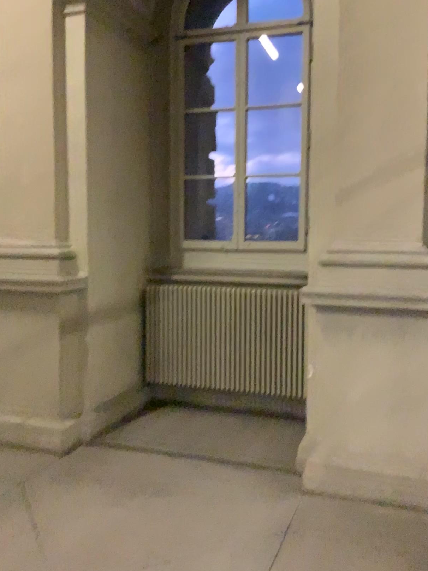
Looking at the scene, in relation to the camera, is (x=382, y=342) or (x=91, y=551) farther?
(x=382, y=342)

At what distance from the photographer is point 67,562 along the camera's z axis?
2.95 m

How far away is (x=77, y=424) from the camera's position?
4471 mm

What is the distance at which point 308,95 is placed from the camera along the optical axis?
3774 millimetres

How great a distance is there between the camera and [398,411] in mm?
3479

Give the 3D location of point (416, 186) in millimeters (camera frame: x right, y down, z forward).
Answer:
(1264, -619, 3462)

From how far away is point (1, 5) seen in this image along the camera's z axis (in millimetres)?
4254

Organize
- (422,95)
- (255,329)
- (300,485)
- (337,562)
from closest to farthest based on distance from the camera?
(337,562), (422,95), (300,485), (255,329)

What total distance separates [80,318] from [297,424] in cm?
197

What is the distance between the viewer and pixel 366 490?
3.55m

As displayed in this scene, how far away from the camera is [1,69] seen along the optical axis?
14.2 feet

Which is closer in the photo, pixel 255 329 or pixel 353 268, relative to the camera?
pixel 353 268

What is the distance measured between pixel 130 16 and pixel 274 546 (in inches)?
162

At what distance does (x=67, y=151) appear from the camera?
4.35 m

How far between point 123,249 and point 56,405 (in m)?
1.42

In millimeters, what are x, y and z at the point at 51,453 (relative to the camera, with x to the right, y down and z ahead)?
(-1221, 1262, 4330)

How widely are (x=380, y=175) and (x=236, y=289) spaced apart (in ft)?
5.87

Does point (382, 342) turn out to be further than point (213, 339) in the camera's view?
No

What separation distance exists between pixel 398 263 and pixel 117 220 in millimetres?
2467

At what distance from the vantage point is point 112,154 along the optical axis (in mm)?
4749

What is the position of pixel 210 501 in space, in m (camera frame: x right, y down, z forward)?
(-0.02, 1.35, 3.60)

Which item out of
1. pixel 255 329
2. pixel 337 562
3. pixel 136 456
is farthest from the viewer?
pixel 255 329

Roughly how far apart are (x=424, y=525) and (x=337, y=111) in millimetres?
2565
